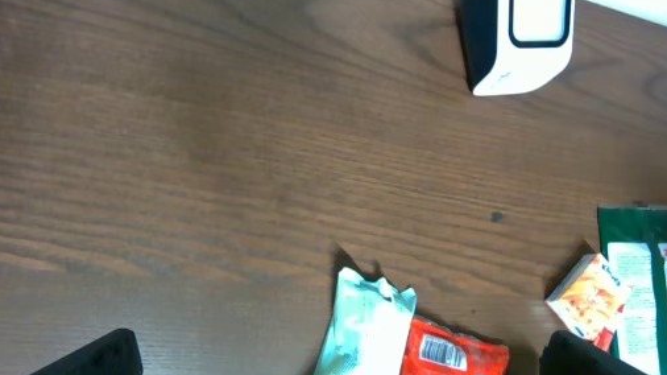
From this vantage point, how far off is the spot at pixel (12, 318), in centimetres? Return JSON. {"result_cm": 29.5}
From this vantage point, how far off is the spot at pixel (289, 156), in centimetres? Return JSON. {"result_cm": 37.5}
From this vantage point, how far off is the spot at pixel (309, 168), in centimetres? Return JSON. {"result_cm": 37.9}
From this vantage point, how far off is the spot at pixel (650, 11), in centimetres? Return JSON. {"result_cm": 53.7}
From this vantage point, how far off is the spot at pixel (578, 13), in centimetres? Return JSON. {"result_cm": 51.3}
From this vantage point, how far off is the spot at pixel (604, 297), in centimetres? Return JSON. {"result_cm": 41.6}
